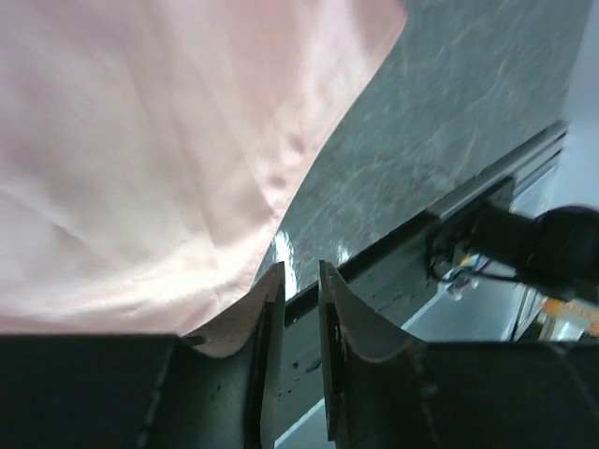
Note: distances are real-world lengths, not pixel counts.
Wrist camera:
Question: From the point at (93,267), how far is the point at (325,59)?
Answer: Roughly 16.5 cm.

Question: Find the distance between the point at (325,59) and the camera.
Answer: Roughly 21.2 cm.

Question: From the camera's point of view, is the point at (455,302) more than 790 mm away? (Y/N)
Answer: N.

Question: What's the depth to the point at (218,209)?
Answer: Roughly 19.9 cm.

